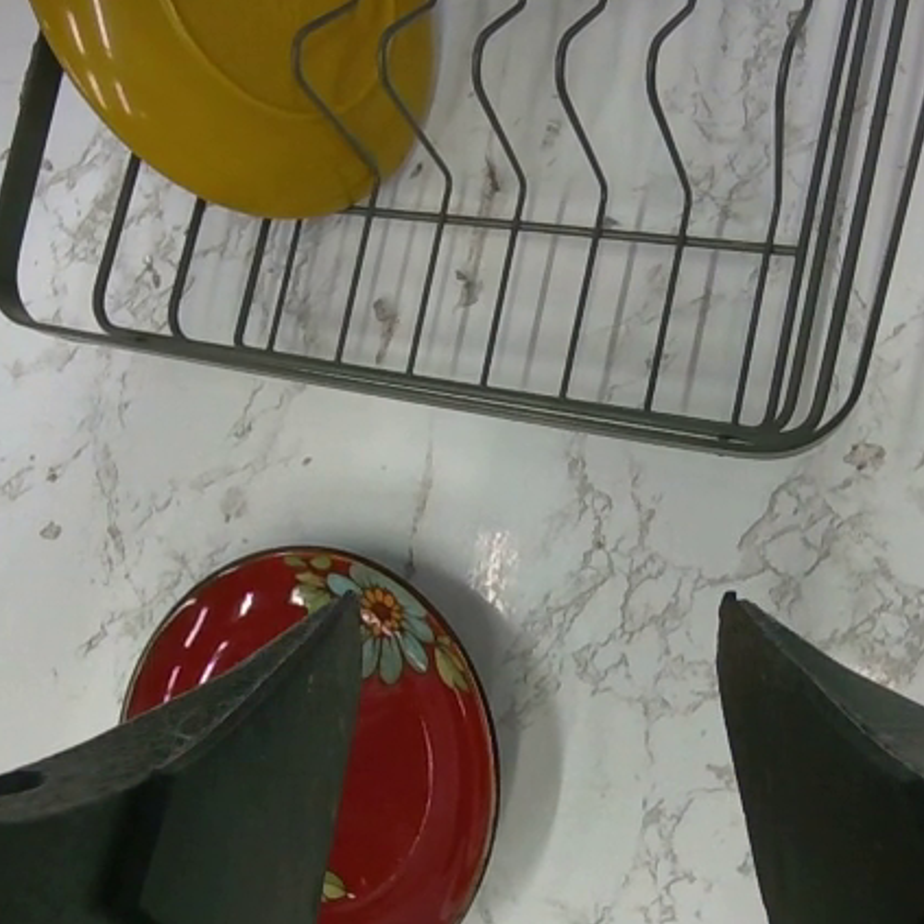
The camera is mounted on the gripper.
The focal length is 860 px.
Centering the tool tip on the yellow plate at (182, 57) calls for a sideways translation of 110 mm left.
Right now, the red floral plate at (413, 828) is 184 mm from the gripper tips.
The approach-axis offset between the TCP and the yellow plate at (182, 57) is 194 mm.
